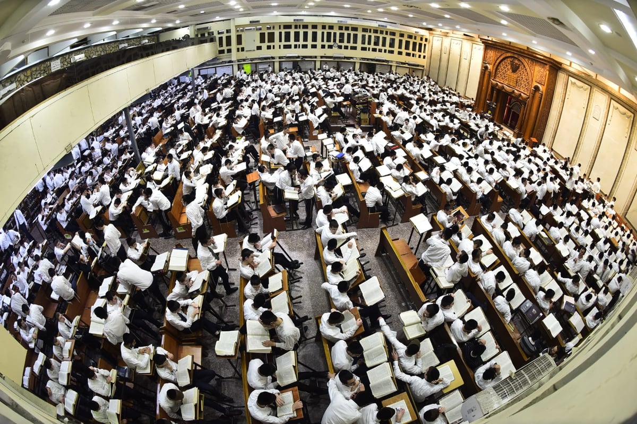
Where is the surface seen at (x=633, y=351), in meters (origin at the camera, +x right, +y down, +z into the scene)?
(1.32, 0.58, 1.33)

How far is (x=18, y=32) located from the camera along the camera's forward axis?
16.4 ft

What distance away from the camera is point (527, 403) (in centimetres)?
168

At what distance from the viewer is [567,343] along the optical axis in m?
5.38

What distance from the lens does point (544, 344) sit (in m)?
5.61

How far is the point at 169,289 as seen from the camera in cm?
651

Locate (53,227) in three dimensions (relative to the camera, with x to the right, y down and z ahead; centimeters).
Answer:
(-796, 46, 955)

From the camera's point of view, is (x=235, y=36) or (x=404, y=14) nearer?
(x=404, y=14)

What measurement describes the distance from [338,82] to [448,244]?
60.7 ft

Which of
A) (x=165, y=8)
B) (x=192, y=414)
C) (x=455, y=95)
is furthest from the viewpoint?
(x=455, y=95)

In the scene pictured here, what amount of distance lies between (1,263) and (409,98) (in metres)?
20.1

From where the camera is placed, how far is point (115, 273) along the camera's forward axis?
7164 mm

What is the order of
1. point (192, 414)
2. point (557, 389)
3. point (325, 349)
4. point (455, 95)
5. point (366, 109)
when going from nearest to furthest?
point (557, 389) → point (192, 414) → point (325, 349) → point (366, 109) → point (455, 95)

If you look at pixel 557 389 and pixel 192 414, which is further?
pixel 192 414

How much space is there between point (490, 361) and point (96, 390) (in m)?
5.97

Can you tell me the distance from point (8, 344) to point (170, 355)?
2.01 meters

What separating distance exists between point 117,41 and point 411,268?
537 inches

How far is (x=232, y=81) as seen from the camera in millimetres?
24266

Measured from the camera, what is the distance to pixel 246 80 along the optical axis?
80.3 feet

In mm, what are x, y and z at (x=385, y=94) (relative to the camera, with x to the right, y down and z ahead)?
(4025, -7088, 19203)

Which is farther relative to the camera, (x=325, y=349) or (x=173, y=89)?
(x=173, y=89)

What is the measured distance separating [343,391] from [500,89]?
798 inches

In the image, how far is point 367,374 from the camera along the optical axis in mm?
4508
